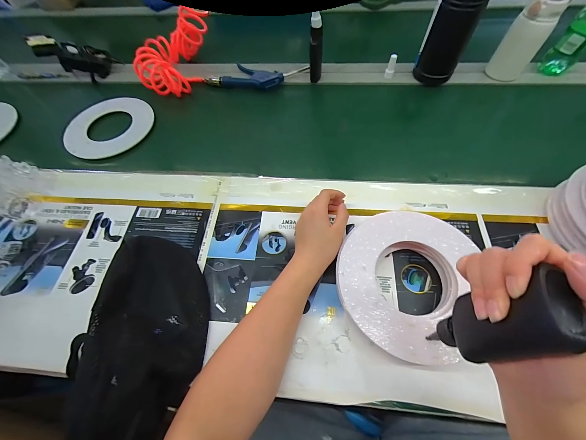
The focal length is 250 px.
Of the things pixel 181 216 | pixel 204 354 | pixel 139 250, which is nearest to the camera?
pixel 204 354

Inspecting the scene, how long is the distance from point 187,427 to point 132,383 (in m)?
0.073

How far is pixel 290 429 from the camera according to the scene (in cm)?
40.7

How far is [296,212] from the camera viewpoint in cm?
44.3

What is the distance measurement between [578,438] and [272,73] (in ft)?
2.358

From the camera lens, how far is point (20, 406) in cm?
62.6

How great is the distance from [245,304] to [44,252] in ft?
1.212

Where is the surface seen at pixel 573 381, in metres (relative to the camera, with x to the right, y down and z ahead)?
(0.172, 0.099, 0.153)

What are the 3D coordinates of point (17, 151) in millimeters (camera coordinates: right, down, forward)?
(-767, -190, 697)

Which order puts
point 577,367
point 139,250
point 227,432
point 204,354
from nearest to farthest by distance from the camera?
point 577,367 → point 227,432 → point 204,354 → point 139,250

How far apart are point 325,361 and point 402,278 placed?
0.163m

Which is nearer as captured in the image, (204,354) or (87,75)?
(204,354)

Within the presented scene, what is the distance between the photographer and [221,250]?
1.355ft

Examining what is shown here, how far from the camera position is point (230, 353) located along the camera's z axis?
0.289m

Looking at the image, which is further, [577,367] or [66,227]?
[66,227]

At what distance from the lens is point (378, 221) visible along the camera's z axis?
0.371 meters

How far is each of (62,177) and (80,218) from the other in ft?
0.508

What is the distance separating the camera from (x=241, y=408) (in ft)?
0.844

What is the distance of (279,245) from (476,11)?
57.3 cm

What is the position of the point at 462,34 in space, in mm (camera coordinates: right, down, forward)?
(337, -368, 495)

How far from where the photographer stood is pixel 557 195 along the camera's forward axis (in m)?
0.380

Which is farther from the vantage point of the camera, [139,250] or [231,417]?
[139,250]

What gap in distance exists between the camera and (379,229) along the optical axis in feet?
1.185
